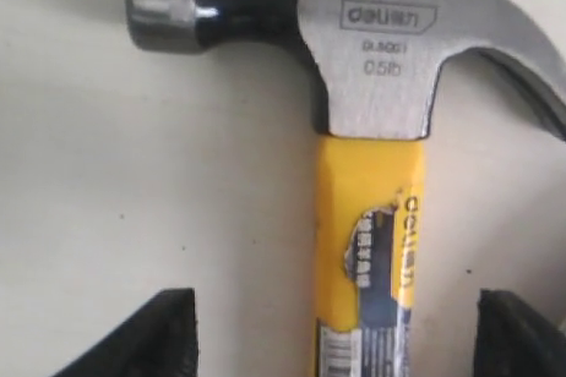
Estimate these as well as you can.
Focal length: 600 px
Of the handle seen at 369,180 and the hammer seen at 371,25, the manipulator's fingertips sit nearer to the handle.
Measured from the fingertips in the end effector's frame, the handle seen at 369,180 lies 0.6 cm right, 2.4 cm up and 2.3 cm forward.
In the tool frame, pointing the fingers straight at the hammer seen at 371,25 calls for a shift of 0.6 cm right and 5.7 cm up.
